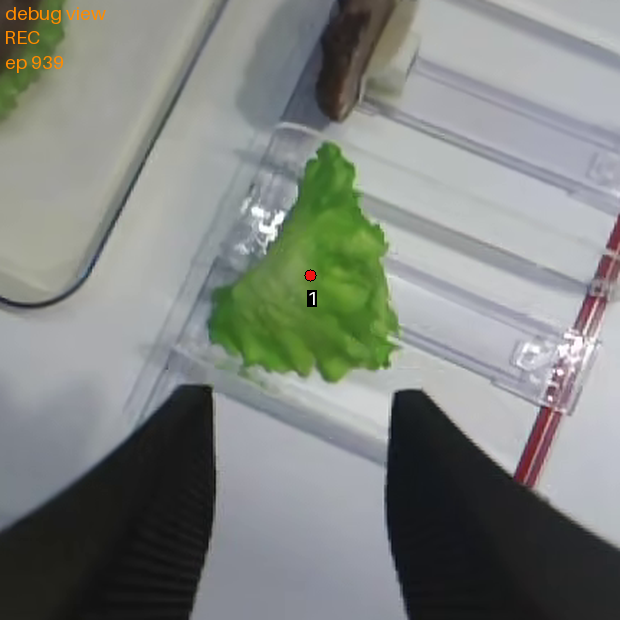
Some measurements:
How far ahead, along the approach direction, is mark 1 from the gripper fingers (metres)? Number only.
0.149
